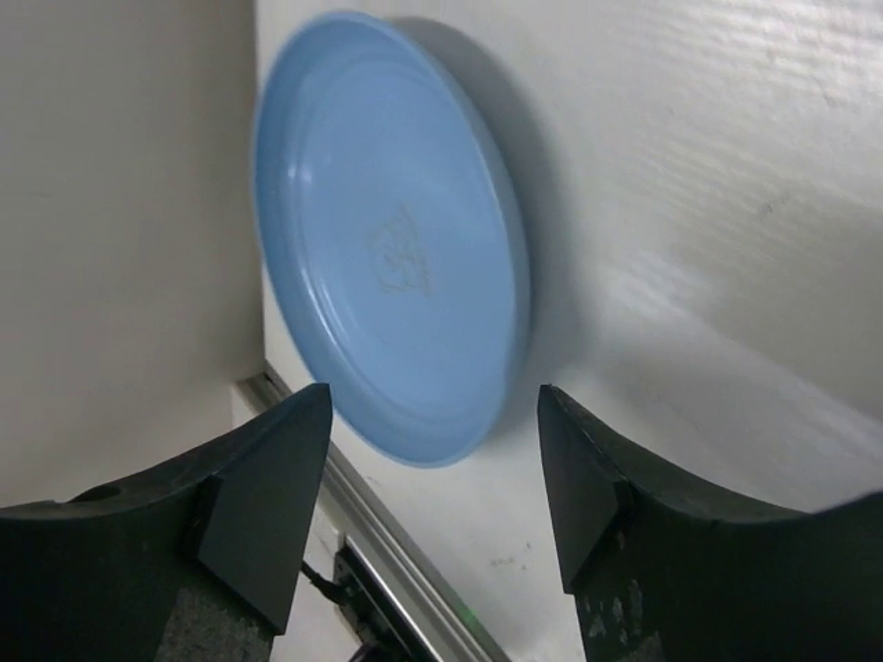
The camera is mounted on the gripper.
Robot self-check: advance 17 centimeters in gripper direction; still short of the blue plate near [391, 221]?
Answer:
Nope
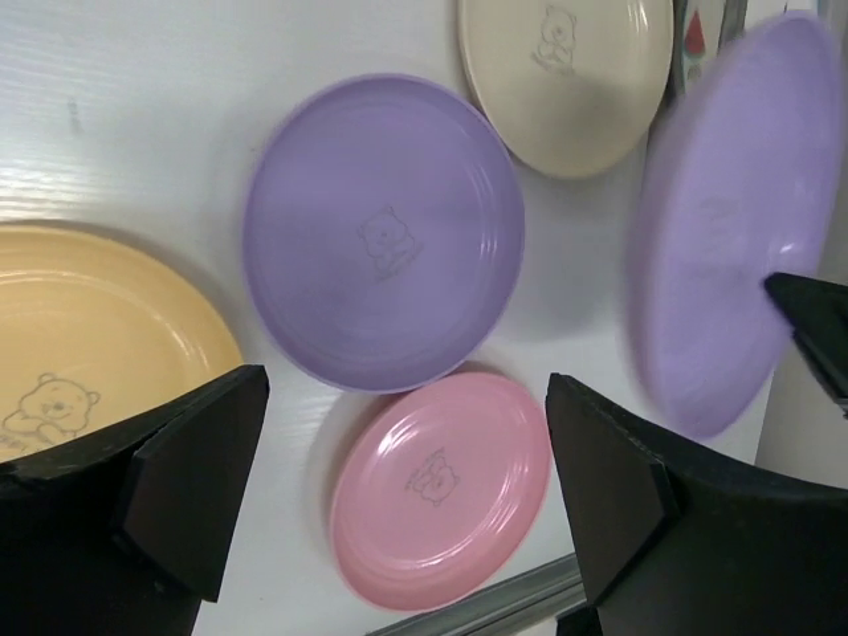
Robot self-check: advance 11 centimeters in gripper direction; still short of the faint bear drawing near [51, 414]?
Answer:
Nope
